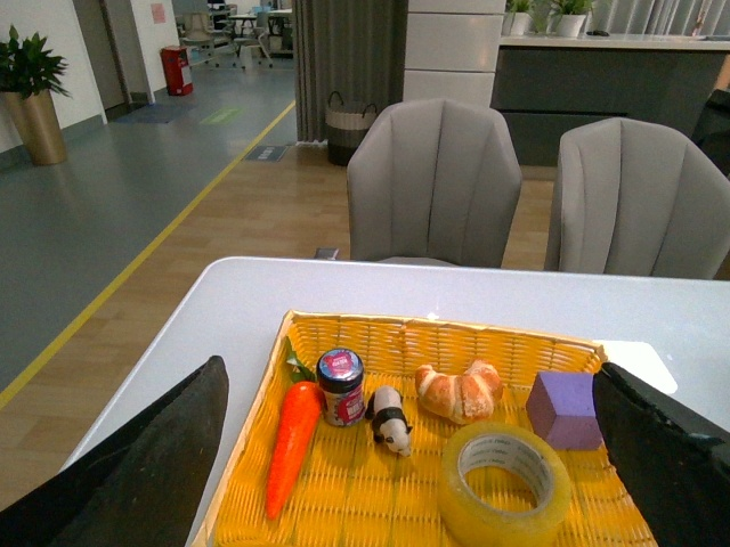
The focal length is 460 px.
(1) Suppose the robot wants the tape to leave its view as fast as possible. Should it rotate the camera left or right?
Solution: Left
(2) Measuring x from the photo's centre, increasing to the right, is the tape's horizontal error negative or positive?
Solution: Positive
